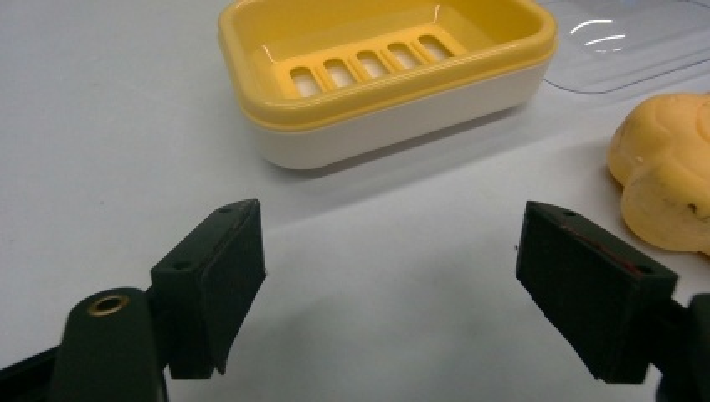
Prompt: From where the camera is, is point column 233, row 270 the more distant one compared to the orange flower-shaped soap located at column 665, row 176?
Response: No.

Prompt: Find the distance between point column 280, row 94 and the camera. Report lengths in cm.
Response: Approximately 16.5cm.

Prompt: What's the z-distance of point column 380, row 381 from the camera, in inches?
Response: Approximately 4.0in.

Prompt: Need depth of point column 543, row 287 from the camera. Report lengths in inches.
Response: Approximately 3.4in.

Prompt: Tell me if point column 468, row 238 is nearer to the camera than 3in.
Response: No.

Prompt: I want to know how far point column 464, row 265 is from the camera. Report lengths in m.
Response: Approximately 0.121m.

